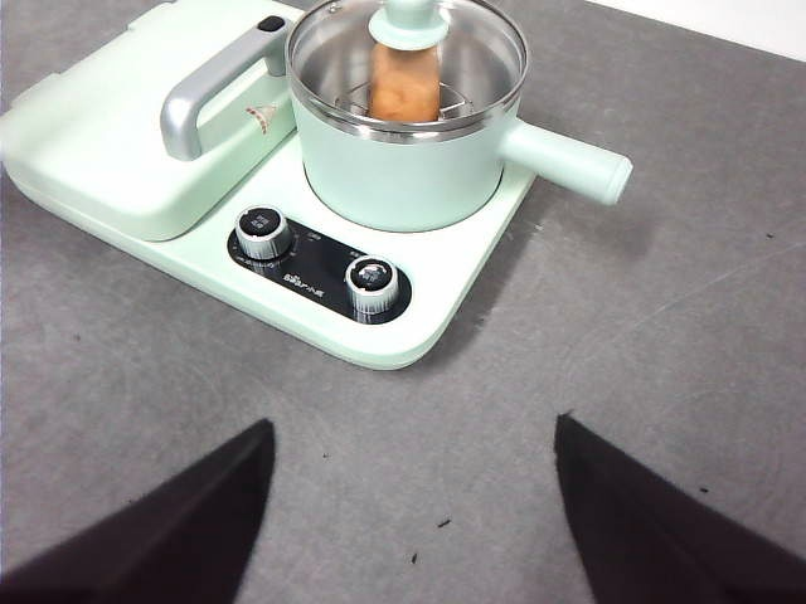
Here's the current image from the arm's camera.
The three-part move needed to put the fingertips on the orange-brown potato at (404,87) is 6 millimetres left, 67 millimetres up and 283 millimetres forward.
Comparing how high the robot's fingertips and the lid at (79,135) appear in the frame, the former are lower.
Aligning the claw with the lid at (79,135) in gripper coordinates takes 231 millimetres left and 36 millimetres up.
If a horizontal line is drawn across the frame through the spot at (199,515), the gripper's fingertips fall above it.
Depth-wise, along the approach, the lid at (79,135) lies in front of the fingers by 306 millimetres.
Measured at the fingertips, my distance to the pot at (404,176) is 255 millimetres.
